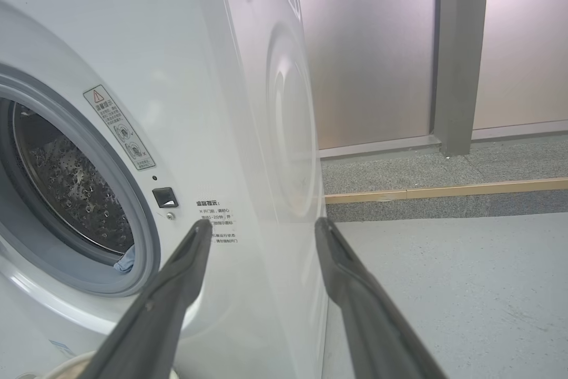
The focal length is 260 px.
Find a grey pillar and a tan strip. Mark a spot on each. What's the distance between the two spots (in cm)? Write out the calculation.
Grey pillar: pixel (460, 13), depth ≈ 79.2 cm
Tan strip: pixel (420, 193), depth ≈ 84.7 cm
Gap across the image ≈ 58.8 cm
Depth gap = 84.7 - 79.2 = 5.5 cm
Total distance = √(gap across the image² + depth gap²) = √(58.8² + 5.5²) = 59.1 cm
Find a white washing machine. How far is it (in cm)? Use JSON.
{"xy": [107, 100], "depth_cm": 23.1}
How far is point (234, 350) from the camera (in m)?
0.343
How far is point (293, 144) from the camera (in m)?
0.375
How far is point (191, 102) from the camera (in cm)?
19.5
